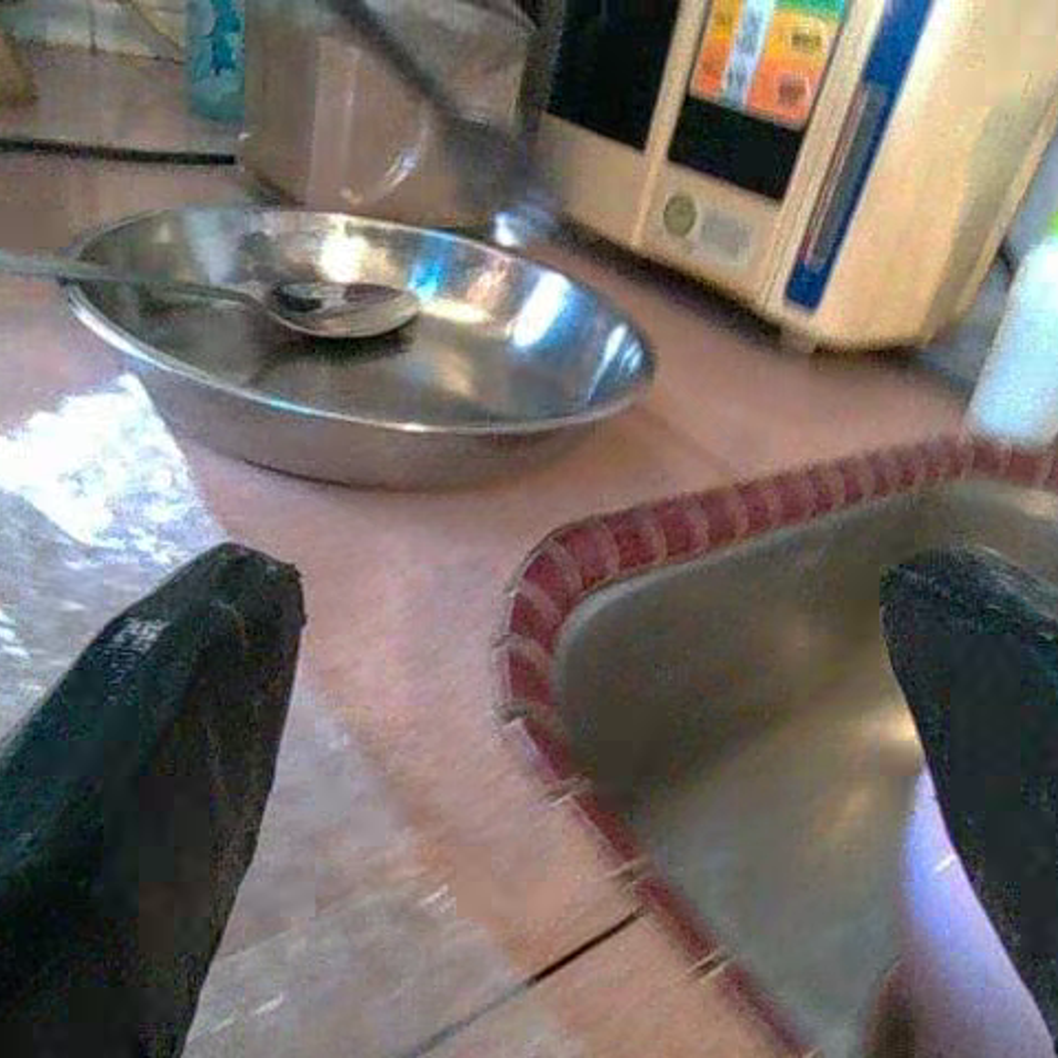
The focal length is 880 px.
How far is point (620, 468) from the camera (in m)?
0.29
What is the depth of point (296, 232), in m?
0.33
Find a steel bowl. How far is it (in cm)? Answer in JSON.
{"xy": [514, 358], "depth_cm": 32.5}
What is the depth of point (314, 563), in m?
0.21
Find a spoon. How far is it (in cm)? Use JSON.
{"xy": [322, 309], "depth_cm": 32.2}
